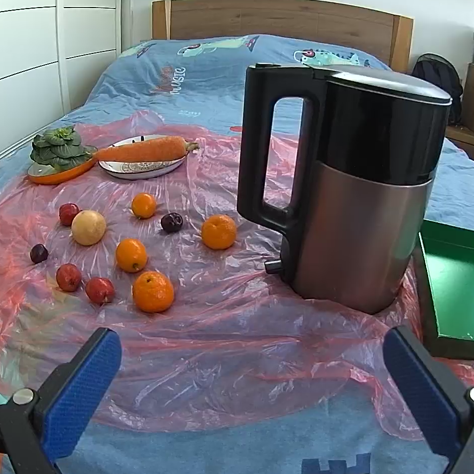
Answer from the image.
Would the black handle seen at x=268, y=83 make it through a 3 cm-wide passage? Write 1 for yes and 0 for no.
0
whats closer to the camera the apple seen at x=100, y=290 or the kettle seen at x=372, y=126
The kettle
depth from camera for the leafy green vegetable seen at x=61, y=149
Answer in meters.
Around 0.54 m
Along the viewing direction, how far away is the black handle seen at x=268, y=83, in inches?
Around 9 in
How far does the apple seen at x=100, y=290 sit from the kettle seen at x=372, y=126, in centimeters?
Around 31 cm
